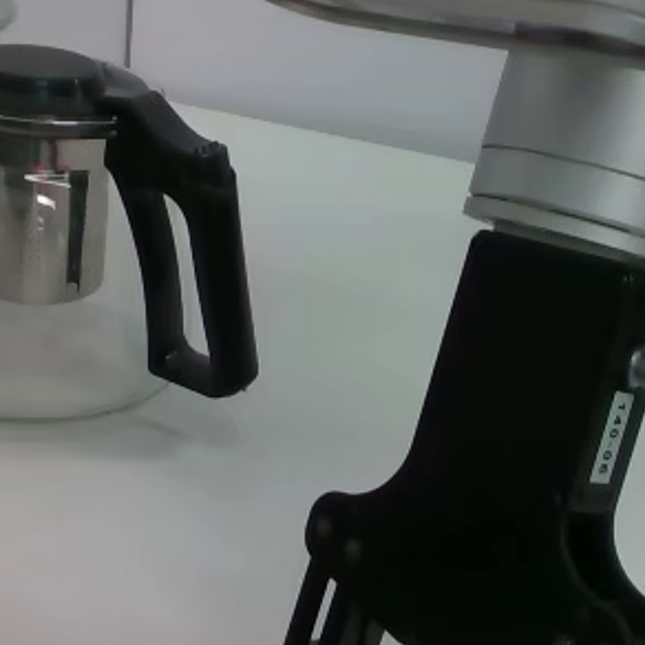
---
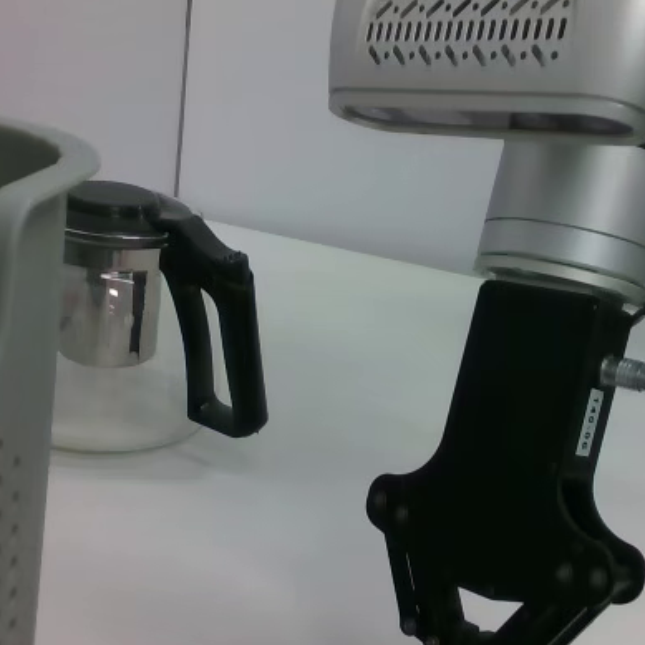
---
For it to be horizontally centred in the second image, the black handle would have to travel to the right.
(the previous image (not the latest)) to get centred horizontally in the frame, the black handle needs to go right.
